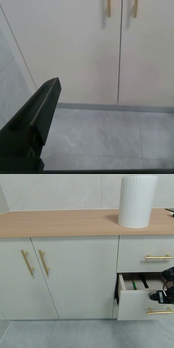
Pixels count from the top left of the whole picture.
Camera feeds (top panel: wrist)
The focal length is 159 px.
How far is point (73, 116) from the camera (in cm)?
95.5
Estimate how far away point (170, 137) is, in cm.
84.9
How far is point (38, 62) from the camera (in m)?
0.685
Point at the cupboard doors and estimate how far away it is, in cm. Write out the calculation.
Pixel: (118, 43)
Opposite edges: (21, 52), (119, 52)
Size in pixels = 119 − 21 = 98 px
Physical size ≈ 40.8 cm
Depth = focal length × physical size / size in pixels = 159 × 40.8 / 98 = 66.2 cm
